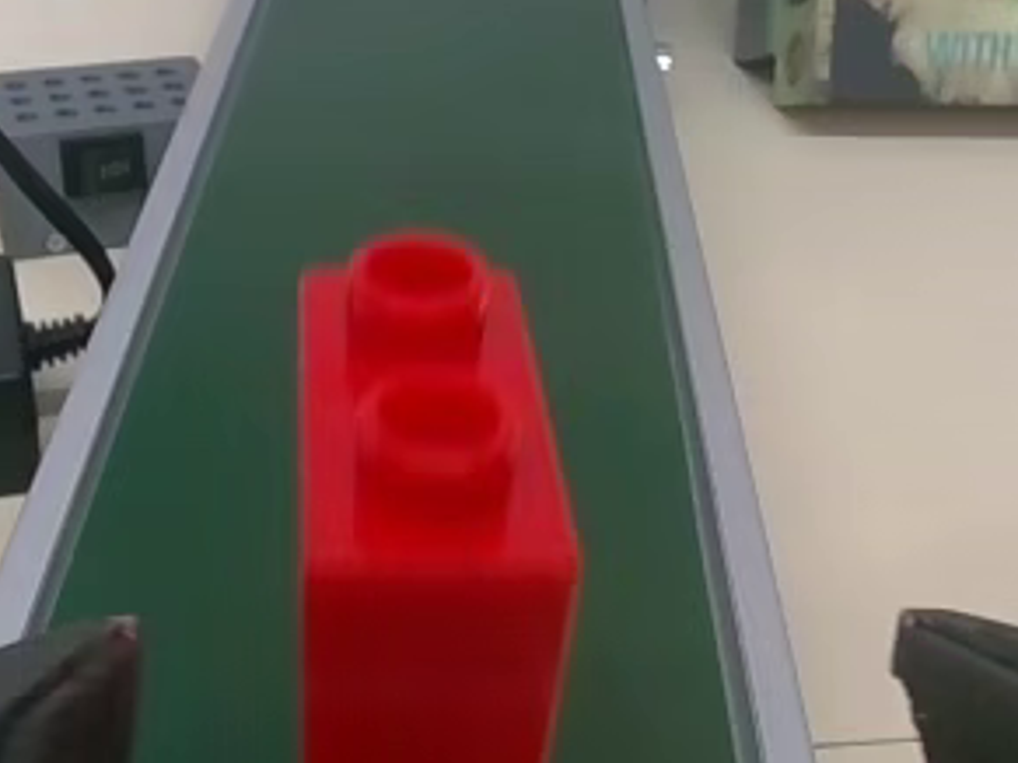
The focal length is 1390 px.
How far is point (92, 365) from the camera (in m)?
0.206
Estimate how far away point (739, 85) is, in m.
0.467
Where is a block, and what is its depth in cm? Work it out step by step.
Pixel: (432, 666)
Opposite edges: (303, 685), (562, 687)
Apparent size = √((562 − 303)² + (687 − 685)²) = 259 px
Actual size ≈ 1.6 cm
Depth = focal length × actual size / apparent size = 1390 × 1.6 / 259 = 8.6 cm
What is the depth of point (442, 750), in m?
0.091
